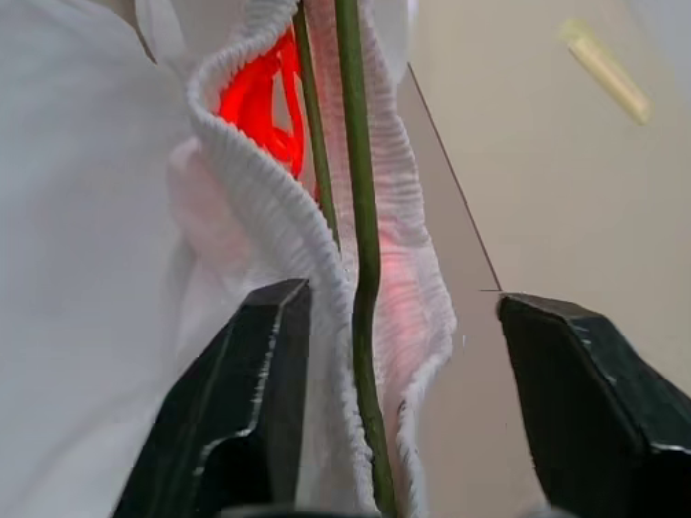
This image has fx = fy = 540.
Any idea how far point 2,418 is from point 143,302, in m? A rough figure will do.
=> About 0.06 meters apart.
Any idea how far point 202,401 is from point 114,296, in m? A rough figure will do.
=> About 0.16 meters apart.
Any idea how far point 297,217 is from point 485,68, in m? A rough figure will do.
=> About 0.35 meters apart.
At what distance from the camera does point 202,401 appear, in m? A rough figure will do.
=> About 0.07 meters.
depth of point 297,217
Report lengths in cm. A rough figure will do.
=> It's about 11 centimeters away.
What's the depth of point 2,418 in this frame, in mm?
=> It's 179 millimeters away.
